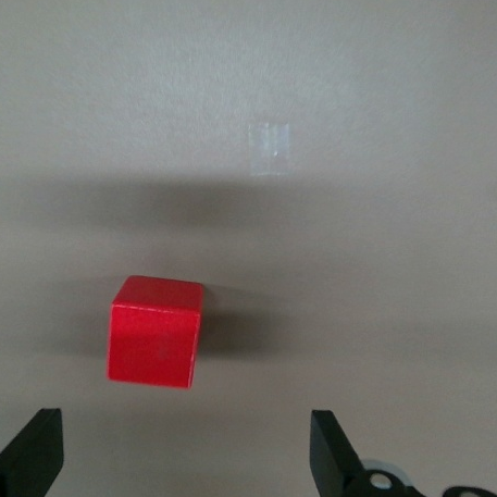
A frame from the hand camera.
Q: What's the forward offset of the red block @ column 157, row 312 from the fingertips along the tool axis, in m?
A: That'd be 0.069 meters.
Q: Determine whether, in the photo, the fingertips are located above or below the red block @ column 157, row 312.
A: In the photo, the fingertips are below the red block @ column 157, row 312.
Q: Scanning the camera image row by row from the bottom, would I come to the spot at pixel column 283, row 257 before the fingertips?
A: No.
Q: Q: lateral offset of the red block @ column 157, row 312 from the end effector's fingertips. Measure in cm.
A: My estimate is 2.1 centimeters left.
